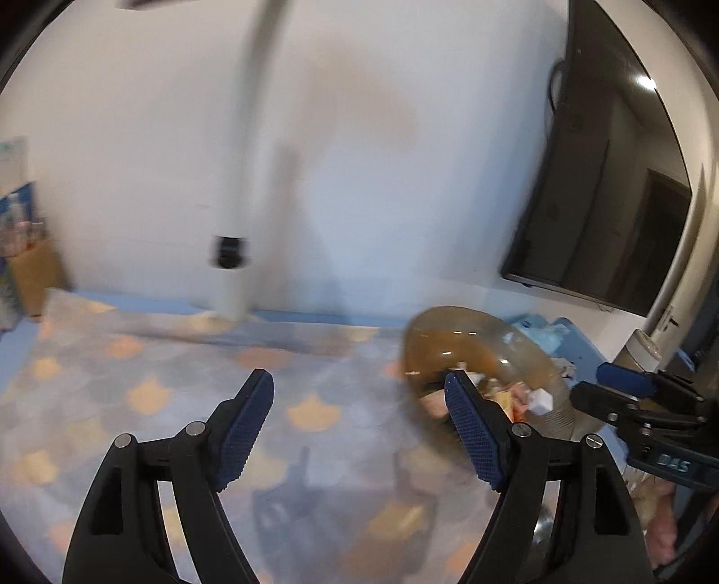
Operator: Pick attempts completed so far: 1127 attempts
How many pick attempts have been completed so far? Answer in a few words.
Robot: 1127 attempts
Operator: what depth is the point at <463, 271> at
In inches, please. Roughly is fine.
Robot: 17 in
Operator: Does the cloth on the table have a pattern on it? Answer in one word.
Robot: Yes
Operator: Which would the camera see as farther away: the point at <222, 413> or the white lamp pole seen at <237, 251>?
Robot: the white lamp pole seen at <237, 251>
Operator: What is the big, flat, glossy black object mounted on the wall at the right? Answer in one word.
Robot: Television
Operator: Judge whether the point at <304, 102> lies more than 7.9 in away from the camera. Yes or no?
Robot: yes
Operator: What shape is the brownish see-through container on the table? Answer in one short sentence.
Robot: The container is round.
